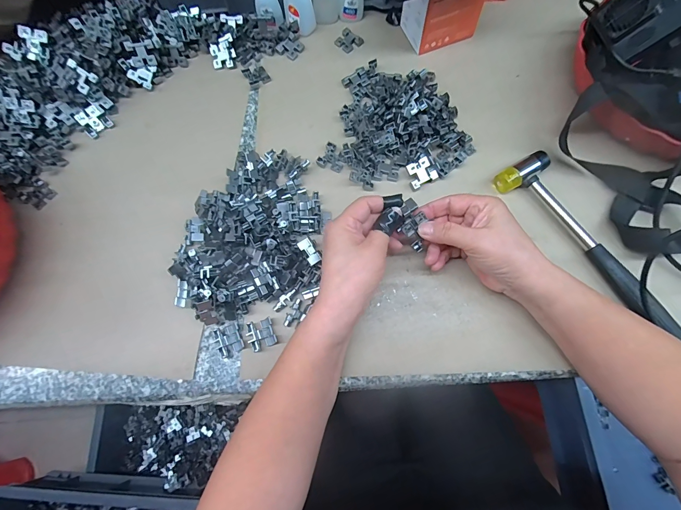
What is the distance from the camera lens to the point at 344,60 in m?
0.441

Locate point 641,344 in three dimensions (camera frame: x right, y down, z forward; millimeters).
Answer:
(242, 72, 258)

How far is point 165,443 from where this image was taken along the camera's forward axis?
0.766 metres

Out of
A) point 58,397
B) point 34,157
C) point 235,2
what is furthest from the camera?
point 235,2

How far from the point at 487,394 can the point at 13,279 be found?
606 millimetres

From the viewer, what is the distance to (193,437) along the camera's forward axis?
2.502 feet

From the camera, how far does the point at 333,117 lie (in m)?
0.411

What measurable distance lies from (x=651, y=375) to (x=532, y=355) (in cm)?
8.4

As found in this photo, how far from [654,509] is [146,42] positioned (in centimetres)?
83.6

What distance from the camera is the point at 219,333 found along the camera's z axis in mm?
326

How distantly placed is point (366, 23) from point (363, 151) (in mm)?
227

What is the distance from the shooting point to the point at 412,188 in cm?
37.4

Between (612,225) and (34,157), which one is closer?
(612,225)

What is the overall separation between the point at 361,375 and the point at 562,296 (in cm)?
19.1

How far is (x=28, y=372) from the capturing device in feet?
1.080

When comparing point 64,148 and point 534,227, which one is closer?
point 534,227

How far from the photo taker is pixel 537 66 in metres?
0.426

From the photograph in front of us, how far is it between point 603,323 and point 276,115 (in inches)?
16.25

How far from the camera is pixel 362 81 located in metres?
0.421

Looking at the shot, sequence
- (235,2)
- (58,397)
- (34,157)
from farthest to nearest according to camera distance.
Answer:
(235,2)
(34,157)
(58,397)

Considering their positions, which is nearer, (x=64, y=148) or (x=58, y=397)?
(x=58, y=397)

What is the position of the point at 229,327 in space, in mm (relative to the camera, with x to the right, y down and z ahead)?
(-116, 76, 336)

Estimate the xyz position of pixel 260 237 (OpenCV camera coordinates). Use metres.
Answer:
(-0.083, -0.019, 0.335)
